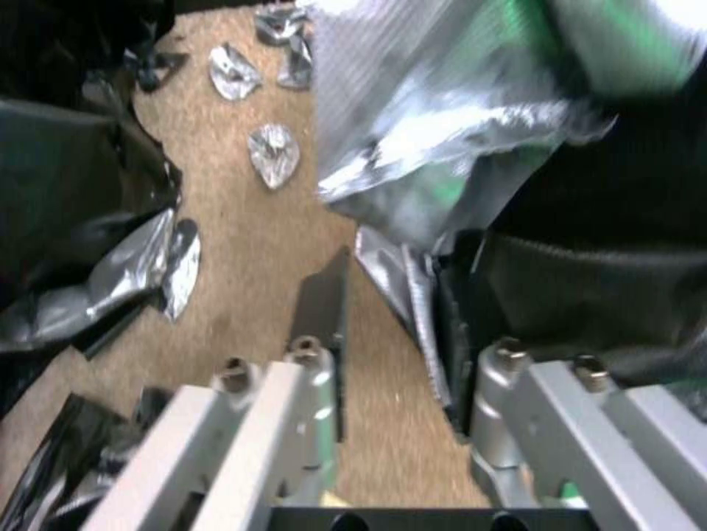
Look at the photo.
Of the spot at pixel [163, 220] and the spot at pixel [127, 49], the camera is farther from the spot at pixel [127, 49].
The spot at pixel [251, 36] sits 431 mm from the camera.
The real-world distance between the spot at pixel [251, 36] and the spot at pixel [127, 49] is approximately 134 mm.
